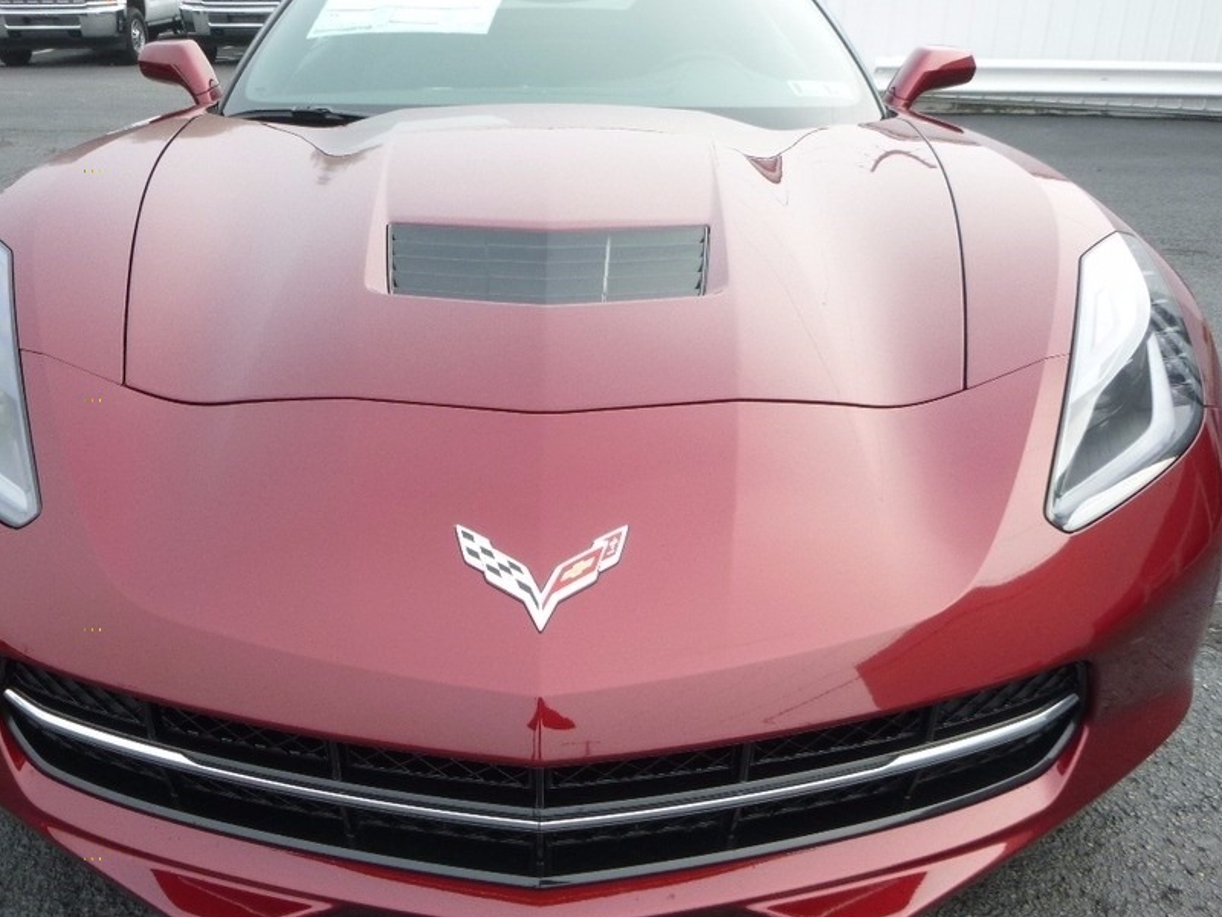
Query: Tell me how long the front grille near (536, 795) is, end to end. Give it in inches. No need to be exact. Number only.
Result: 53
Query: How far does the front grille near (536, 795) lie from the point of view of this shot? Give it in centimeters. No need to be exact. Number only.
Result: 184
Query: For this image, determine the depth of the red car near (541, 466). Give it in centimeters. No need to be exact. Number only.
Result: 195
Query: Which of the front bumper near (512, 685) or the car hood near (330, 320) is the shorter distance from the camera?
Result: front bumper
